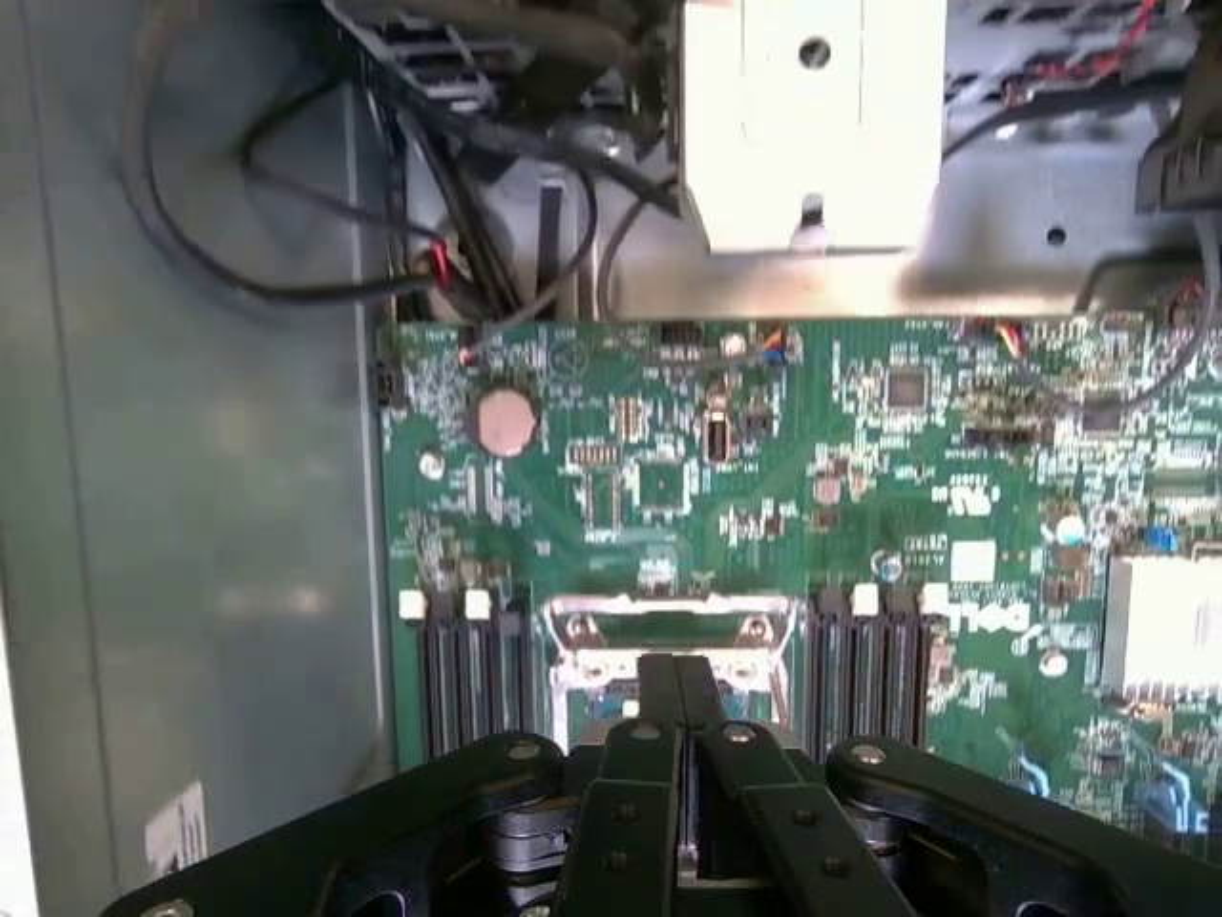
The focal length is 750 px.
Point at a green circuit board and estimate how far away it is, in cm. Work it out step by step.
Position in the image: (669, 486)
Edge pixels: (390, 582), (1108, 582)
Span in the image = 1108 - 390 = 718 px
Actual span ≈ 22.4 cm
Distance from the camera = focal length * actual span / span in the image = 750 * 22.4 / 718 = 23.4 cm
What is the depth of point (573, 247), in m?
0.242
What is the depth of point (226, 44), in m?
0.154
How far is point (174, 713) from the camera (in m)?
0.139
